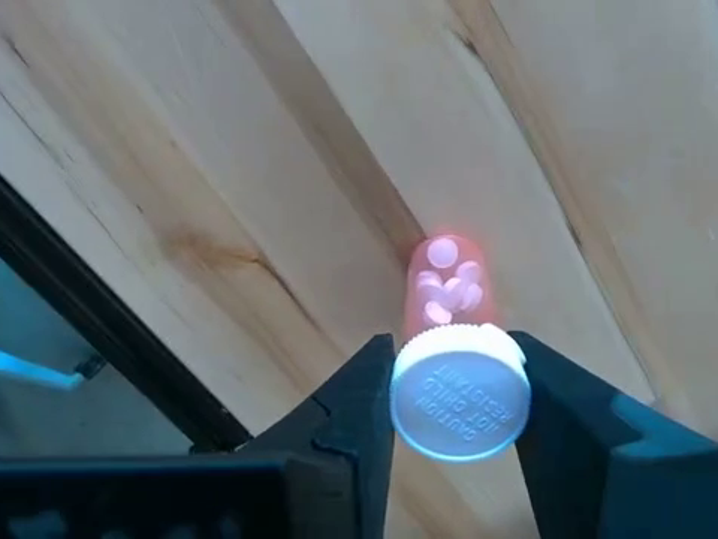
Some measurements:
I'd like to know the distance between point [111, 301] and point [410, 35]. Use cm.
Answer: 12.3cm
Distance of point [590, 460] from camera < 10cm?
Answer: yep
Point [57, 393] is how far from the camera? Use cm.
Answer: 119.3cm
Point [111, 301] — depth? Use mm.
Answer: 164mm
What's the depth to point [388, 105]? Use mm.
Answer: 127mm
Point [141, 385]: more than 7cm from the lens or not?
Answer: yep
